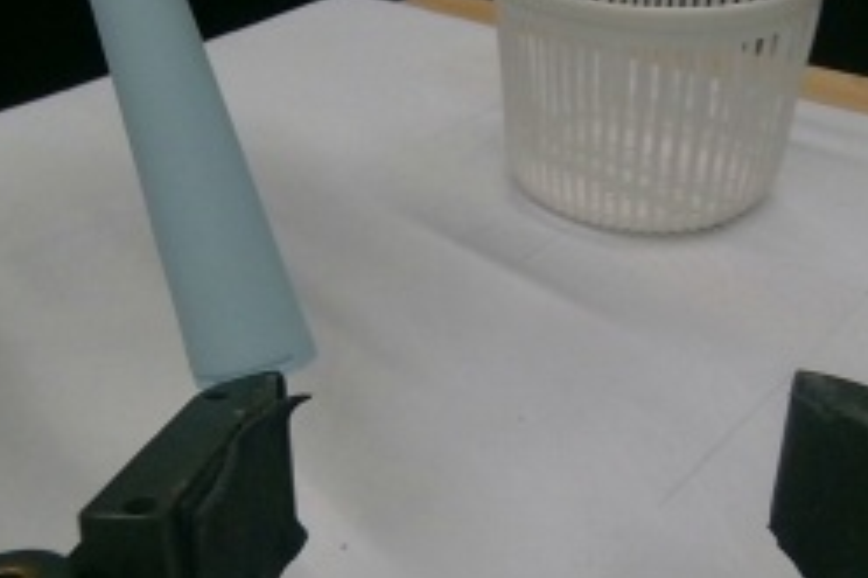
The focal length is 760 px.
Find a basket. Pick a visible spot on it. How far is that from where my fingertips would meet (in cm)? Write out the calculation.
Where the fingertips would meet: pixel (534, 446), depth ≈ 11.2 cm
Basket: pixel (652, 68), depth ≈ 27.1 cm
Forward = object depth - fingertip depth = 27.1 - 11.2 = 15.9 cm
Right of the fingertips ≈ 5.5 cm
Down from the fingertips ≈ -12.6 cm
Distance = √(forward² + right² + down²) = √(15.9² + 5.5² + (-12.6)²) = 21.0 cm
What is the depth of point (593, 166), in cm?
30.9
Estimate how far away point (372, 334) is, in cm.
29.0
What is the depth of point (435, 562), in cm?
21.3
